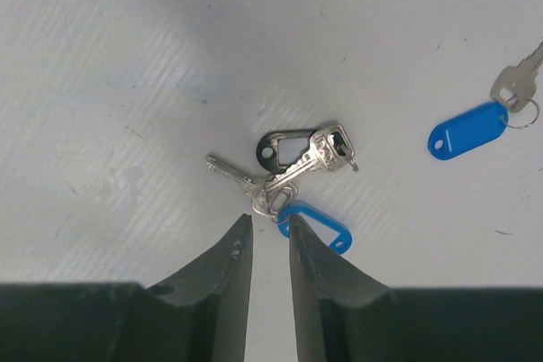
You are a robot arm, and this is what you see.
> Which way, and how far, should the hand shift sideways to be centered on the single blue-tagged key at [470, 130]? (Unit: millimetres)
113 mm right, approximately.
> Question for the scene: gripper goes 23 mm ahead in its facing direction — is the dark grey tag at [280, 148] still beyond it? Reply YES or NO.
YES.
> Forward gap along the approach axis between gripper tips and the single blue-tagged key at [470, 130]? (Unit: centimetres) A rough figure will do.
Around 7 cm to go.
